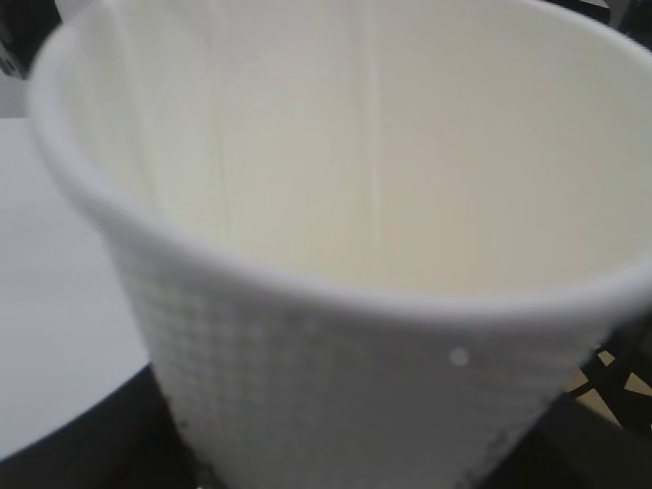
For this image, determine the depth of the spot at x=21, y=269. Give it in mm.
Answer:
407 millimeters
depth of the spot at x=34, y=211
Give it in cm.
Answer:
46.9 centimeters
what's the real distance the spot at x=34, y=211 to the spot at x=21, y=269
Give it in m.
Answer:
0.083 meters
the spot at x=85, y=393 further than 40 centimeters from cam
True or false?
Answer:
false
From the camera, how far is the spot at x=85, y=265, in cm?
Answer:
41.5 centimeters
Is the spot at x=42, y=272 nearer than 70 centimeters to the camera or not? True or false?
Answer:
true
